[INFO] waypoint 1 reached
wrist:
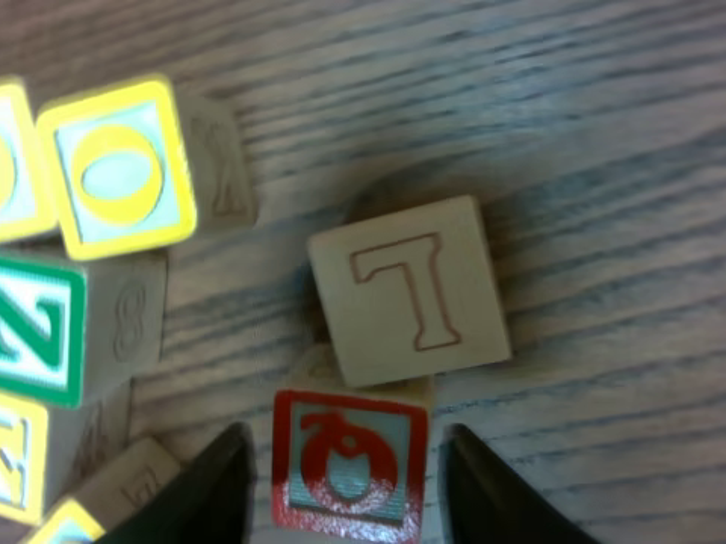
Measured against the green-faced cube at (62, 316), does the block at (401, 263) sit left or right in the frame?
right
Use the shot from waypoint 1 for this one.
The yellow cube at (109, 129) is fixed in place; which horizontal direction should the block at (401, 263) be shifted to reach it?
left
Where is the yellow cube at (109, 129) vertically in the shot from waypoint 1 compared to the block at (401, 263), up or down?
up
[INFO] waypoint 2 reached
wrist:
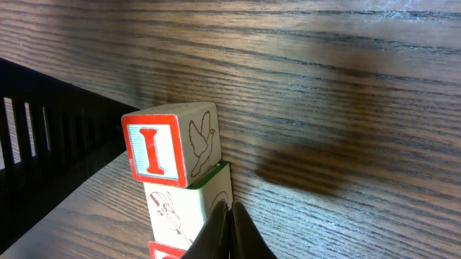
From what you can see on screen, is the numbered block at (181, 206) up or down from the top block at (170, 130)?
down
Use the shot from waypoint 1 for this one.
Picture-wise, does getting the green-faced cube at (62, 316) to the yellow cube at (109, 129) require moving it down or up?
up
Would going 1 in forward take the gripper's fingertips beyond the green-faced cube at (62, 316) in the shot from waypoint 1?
yes
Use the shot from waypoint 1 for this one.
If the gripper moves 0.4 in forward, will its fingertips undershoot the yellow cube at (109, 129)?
yes
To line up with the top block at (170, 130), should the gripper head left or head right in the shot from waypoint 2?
left
